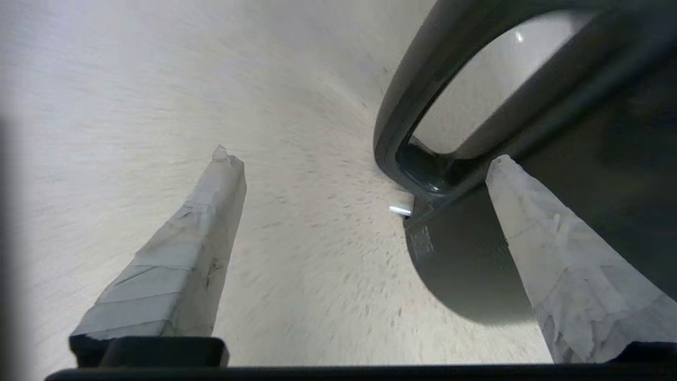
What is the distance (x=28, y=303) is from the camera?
0.200 meters

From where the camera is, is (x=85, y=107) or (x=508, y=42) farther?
(x=508, y=42)

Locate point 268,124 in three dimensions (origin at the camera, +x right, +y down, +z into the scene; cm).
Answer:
(-5.7, -5.4, 27.2)

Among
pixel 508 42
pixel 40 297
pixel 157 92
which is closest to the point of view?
pixel 40 297

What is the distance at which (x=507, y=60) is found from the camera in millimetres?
340

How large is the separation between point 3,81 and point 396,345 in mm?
344

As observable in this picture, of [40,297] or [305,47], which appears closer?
[40,297]

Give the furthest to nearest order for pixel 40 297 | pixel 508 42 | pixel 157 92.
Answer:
pixel 508 42
pixel 157 92
pixel 40 297

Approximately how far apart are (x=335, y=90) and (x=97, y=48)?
19.8 cm

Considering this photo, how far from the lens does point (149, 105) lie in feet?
0.857

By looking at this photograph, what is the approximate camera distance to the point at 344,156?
0.273m

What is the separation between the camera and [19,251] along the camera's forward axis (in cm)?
21.0

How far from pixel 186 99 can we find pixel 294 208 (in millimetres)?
125

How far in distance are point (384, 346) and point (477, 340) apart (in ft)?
0.225

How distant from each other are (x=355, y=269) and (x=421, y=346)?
68 mm

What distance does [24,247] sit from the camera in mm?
211

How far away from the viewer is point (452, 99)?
311 mm

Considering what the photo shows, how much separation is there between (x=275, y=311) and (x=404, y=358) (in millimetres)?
92

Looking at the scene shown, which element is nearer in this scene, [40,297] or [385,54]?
[40,297]

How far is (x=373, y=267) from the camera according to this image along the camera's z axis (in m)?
0.244

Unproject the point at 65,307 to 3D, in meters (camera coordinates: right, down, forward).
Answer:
(-0.167, 0.070, 0.202)

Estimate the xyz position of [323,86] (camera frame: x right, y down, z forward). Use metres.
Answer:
(-0.014, -0.091, 0.294)

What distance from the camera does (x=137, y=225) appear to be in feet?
0.746
